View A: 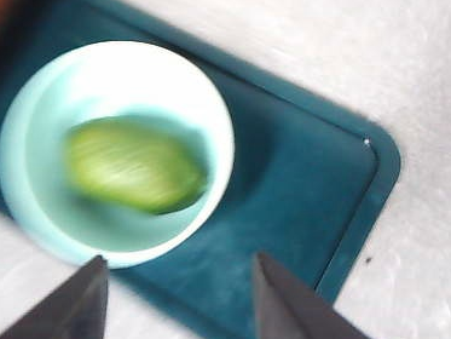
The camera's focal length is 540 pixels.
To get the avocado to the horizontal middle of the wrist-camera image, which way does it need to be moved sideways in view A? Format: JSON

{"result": "right"}

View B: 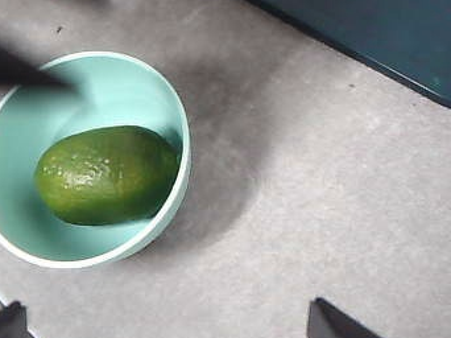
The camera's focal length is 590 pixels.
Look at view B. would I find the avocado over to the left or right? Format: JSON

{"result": "left"}

